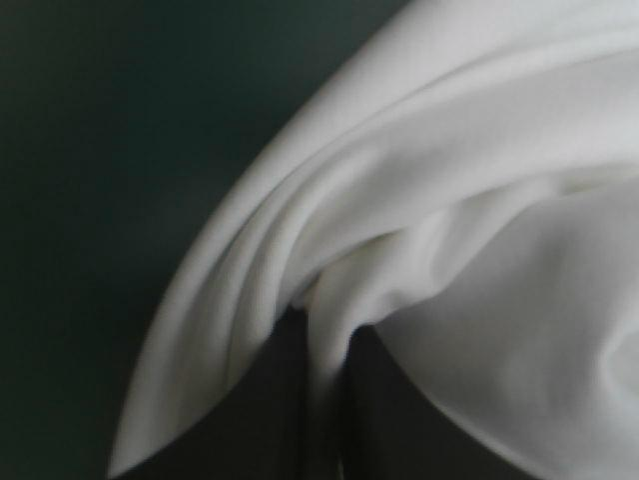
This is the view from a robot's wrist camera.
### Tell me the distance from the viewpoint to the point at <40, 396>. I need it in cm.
12.9

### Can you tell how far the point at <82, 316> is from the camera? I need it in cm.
12.6

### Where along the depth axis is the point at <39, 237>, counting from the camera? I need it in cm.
12.2

